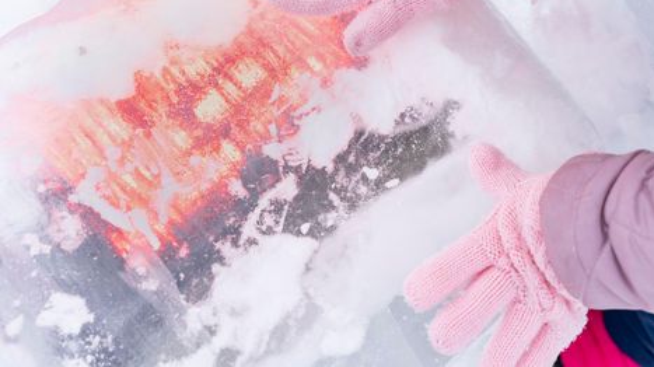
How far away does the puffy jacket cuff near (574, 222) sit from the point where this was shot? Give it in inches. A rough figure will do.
The estimated depth of the puffy jacket cuff near (574, 222) from the camera is 35 inches.
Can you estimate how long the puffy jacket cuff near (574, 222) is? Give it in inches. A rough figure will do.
The span of the puffy jacket cuff near (574, 222) along its longest direction is 4 inches.
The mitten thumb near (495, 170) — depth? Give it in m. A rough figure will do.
The distance between the lens and the mitten thumb near (495, 170) is 0.97 metres.
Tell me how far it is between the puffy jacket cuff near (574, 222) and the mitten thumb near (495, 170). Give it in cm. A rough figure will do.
The real-world distance between the puffy jacket cuff near (574, 222) and the mitten thumb near (495, 170) is approximately 11 centimetres.
